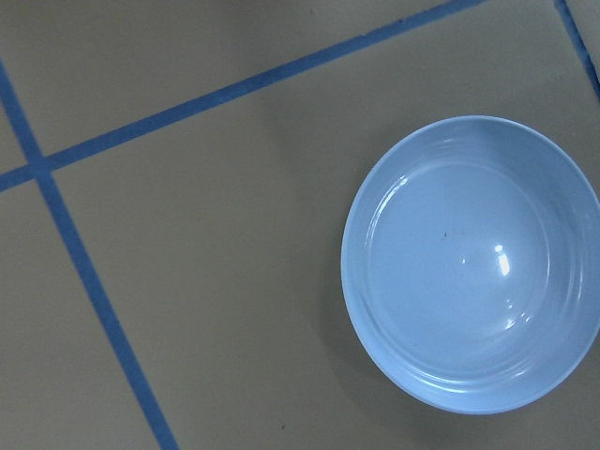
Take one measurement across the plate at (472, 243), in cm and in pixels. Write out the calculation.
Physical span ≈ 19.6 cm
Opposite edges: (470, 116), (470, 412)
Span in pixels = 412 − 116 = 296 px
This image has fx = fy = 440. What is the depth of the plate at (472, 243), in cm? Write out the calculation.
Depth = focal length × physical span ÷ span in pixels = 440 × 19.6 ÷ 296 = 29.1 cm
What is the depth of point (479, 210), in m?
0.308
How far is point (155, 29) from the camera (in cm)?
27.7
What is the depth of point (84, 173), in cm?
26.5
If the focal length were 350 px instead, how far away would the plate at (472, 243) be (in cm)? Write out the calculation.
Depth = focal length × physical span ÷ span in pixels = 350 × 19.6 ÷ 296 = 23.2 cm
